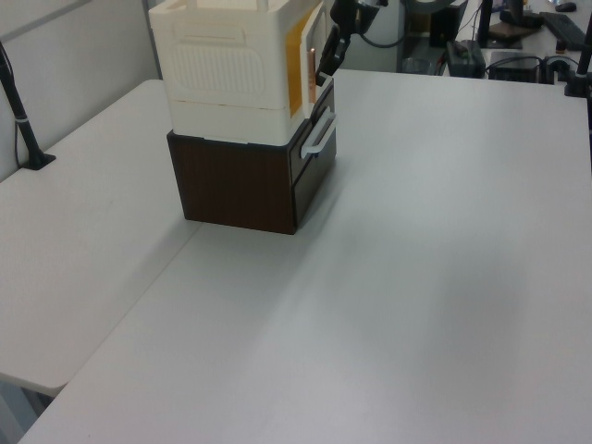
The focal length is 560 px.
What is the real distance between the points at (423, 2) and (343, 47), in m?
0.199
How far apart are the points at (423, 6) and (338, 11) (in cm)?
18.5
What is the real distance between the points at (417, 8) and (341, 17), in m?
0.165
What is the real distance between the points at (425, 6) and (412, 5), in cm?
2.1
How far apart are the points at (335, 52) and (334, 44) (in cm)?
2.6
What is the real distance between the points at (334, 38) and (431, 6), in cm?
22.0
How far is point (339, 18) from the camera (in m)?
0.968
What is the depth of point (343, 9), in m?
0.958
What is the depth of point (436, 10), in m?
0.836
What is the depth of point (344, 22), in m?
0.967
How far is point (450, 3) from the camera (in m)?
0.822
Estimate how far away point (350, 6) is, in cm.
94.9
